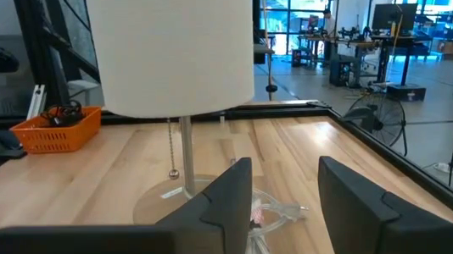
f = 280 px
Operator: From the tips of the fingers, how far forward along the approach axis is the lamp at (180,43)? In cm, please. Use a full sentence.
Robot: Counting only the direction the gripper points, the lamp at (180,43) is ahead of the jaw tips by 13.1 centimetres.
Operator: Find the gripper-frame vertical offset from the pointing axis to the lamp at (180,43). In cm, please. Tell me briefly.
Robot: Shift 3.7 centimetres up.
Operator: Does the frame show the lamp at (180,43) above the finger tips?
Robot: Yes.
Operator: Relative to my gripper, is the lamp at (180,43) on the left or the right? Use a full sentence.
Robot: To center on the lamp at (180,43), the arm must translate left.
